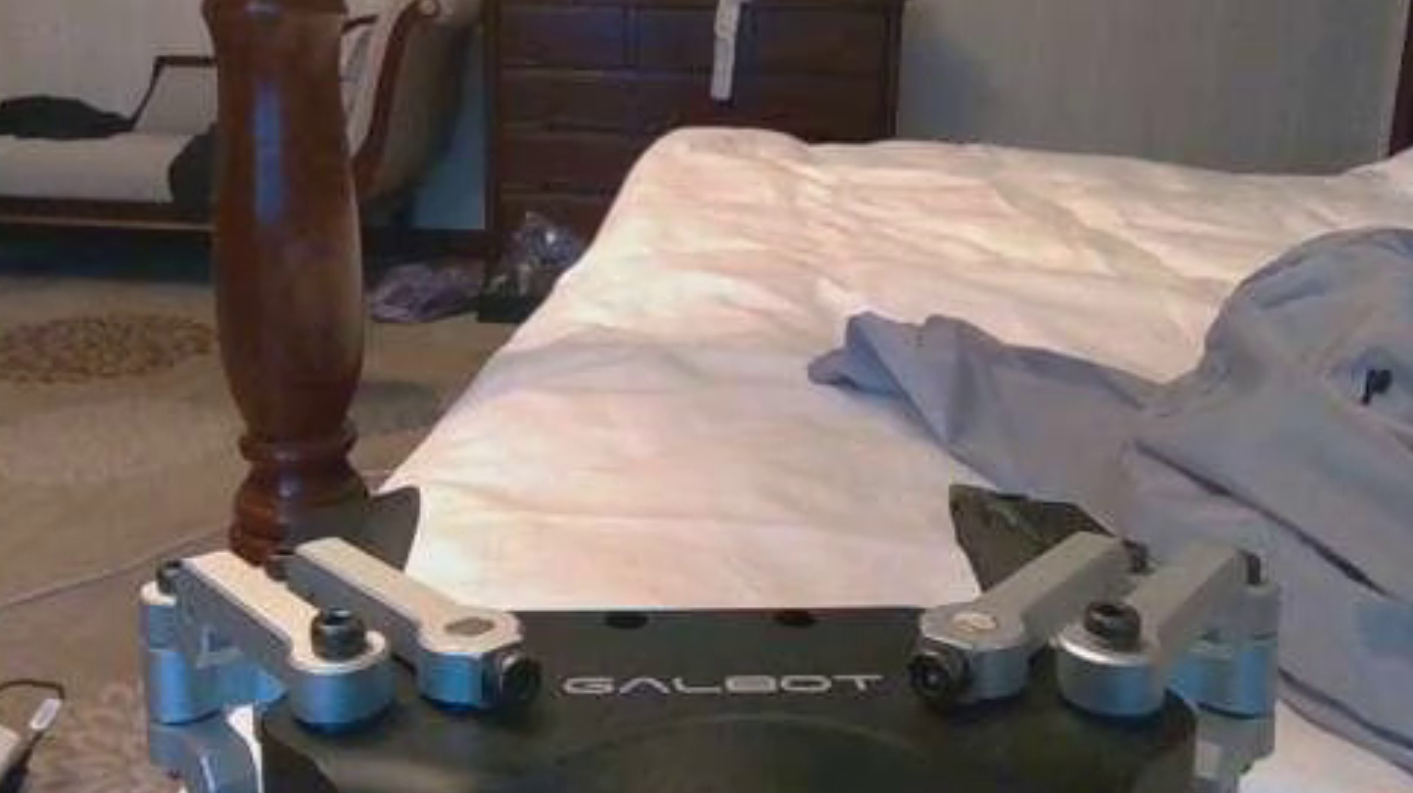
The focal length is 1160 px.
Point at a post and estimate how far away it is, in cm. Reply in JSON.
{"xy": [274, 54], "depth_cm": 72.3}
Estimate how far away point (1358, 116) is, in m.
3.55
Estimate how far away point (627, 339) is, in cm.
70.3
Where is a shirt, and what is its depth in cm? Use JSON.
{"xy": [1326, 439], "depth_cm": 39.7}
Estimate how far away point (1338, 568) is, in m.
0.36
